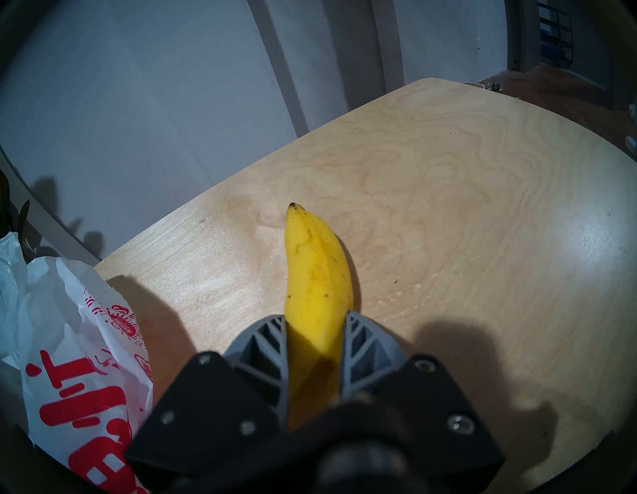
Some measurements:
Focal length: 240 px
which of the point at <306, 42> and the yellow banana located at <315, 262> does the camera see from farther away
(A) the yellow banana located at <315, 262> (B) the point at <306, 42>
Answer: B
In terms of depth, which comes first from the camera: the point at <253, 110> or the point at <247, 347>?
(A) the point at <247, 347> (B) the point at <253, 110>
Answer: A
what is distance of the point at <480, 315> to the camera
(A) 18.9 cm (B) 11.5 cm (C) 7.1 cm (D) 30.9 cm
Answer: B
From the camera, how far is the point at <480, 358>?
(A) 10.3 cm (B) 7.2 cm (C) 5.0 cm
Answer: A
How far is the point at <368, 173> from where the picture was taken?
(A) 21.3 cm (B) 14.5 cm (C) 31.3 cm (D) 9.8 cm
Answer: A
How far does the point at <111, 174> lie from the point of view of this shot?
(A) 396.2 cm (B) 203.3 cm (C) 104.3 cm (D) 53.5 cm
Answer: C
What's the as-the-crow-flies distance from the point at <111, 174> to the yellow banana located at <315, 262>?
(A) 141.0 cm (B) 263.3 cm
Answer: A
